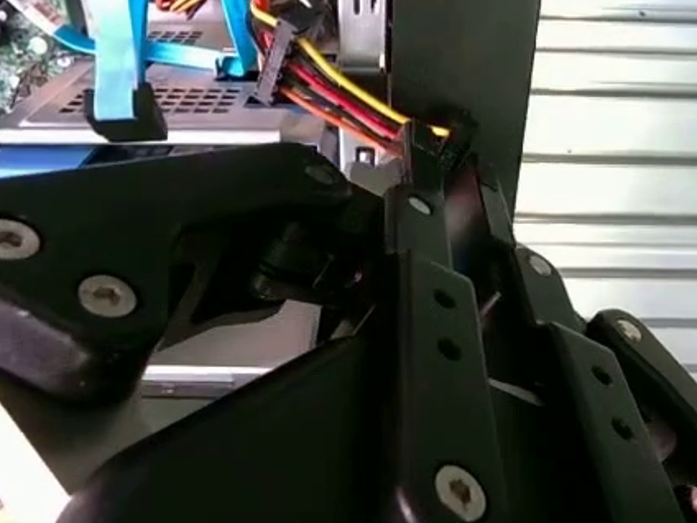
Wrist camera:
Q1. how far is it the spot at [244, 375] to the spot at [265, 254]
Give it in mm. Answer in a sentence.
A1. As the crow flies, the spot at [244, 375] to the spot at [265, 254] is 127 millimetres.

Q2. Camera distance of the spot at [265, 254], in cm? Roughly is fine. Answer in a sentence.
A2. The depth of the spot at [265, 254] is 11 centimetres.

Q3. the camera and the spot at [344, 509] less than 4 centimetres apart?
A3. No

